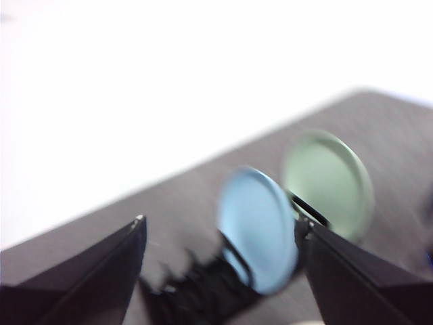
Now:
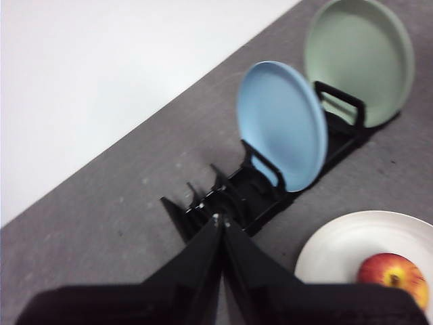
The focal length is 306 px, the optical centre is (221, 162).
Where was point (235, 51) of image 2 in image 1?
[226, 150]
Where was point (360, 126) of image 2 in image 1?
hidden
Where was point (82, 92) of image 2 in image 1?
[83, 158]
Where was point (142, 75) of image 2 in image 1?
[141, 154]
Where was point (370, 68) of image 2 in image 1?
[336, 194]
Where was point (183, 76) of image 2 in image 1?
[177, 162]
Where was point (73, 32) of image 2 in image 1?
[93, 108]
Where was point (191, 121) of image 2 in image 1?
[175, 204]
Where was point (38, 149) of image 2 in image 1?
[23, 201]
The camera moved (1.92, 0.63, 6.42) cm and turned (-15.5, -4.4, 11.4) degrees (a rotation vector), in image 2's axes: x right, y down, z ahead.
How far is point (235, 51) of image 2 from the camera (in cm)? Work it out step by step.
Same point in image 1: (226, 150)
Lens distortion: small
Without the rotation = (226, 150) rotated by (15.5, 4.4, -11.4) degrees = (239, 61)
Parallax in y = 61 − 51 = 10 px
Pixels from centre = 61 − 162 = -101 px
Depth = (focal length × move down − pixels from centre × move ahead) / parallax = (306 × 0.63 − (-101) × 6.42) / 10 = (192.78 − (-648.42)) / 10 = 841.2 / 10 = 84.1 cm
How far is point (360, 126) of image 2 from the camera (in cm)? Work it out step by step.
Same point in image 1: hidden, so can't triangulate
Estimated depth ≈ 48.9 cm
